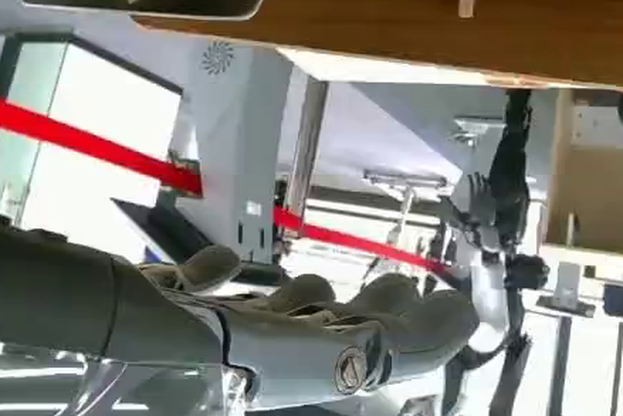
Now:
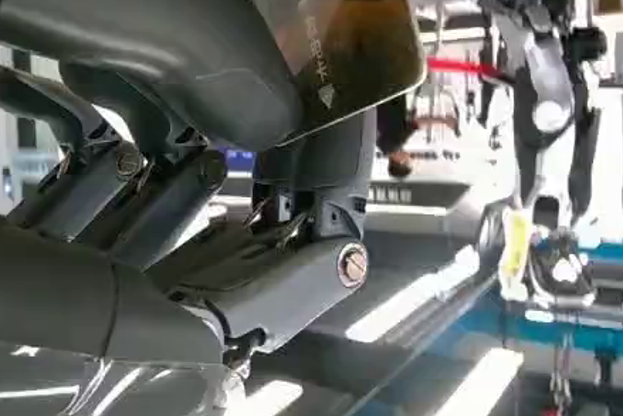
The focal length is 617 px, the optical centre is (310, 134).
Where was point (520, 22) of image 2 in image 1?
[471, 237]
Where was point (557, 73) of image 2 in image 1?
[496, 295]
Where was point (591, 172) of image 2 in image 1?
[514, 400]
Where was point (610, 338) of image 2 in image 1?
out of view
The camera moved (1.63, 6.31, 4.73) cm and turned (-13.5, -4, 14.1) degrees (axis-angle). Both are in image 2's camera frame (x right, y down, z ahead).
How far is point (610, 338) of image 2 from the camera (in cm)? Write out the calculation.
In image 1: out of view, so can't triangulate
Depth ≈ 416.2 cm
